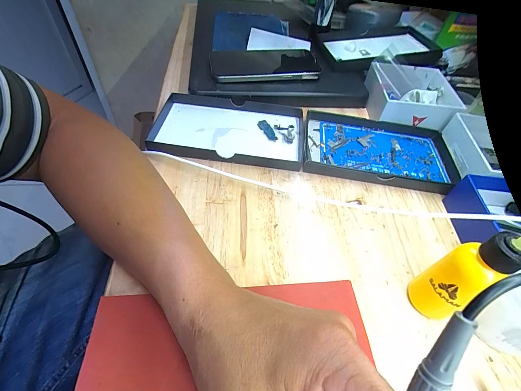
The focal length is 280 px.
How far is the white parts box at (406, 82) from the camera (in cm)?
38.1
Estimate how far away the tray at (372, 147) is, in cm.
33.4
